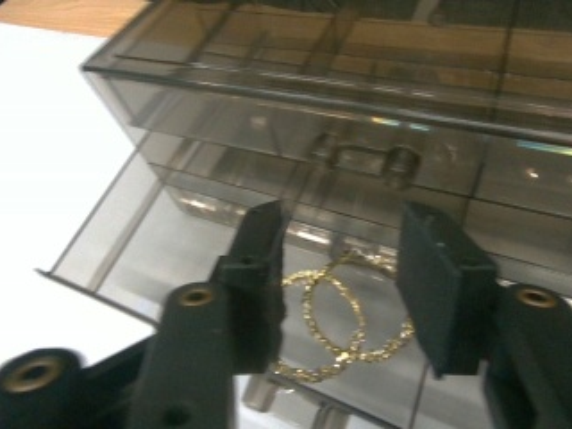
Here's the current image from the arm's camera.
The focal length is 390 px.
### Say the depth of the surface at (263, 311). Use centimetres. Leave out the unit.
7

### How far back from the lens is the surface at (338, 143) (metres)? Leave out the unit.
0.13

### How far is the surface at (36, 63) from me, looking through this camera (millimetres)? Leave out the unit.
383

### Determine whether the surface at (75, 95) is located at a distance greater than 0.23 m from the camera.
Yes

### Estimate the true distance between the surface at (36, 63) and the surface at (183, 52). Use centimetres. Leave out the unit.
28

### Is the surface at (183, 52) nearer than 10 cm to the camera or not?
No

